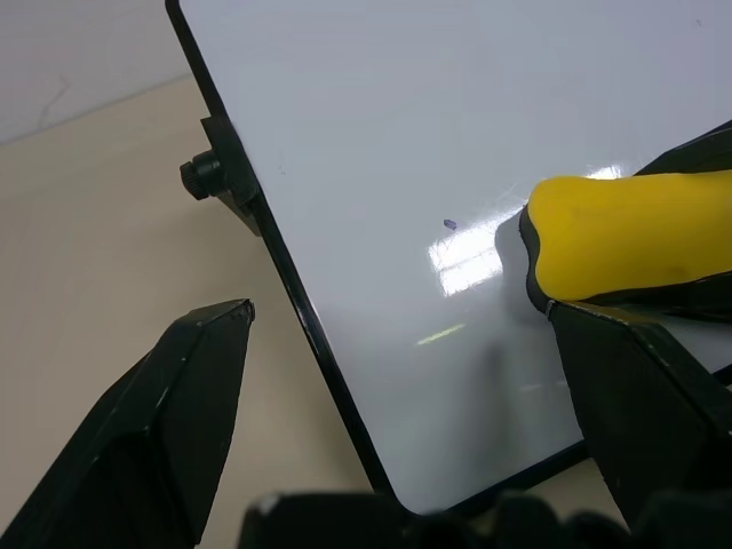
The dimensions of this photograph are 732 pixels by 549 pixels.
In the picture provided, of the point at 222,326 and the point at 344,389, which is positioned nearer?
the point at 222,326

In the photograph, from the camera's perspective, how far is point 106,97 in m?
0.329

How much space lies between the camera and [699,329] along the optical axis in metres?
0.133

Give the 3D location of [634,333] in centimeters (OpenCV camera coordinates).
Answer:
(4.5, 1.0, 7.4)

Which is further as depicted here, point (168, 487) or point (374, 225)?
point (374, 225)

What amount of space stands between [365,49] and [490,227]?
7.5 centimetres

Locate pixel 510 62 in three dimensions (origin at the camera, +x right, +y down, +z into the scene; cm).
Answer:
(4.9, -7.2, 15.1)

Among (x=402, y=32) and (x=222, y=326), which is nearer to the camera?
(x=222, y=326)

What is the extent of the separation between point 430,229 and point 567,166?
0.160ft

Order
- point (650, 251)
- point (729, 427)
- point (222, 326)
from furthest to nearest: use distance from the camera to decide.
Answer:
point (650, 251), point (222, 326), point (729, 427)

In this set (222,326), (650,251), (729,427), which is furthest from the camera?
(650,251)

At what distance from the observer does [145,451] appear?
6.0cm

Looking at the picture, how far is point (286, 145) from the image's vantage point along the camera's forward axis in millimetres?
144

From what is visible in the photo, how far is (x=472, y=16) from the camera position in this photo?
0.156m

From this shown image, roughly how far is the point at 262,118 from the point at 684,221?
12.6cm

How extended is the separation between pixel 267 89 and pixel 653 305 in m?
0.134

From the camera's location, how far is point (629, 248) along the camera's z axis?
115 mm

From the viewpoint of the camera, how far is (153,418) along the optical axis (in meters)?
0.061

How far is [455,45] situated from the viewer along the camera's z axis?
0.502 feet

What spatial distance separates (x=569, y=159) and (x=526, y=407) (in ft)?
0.257

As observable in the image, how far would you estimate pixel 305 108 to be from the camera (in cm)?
14.8

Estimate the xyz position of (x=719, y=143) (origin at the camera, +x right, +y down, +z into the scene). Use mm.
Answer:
(92, -35, 115)
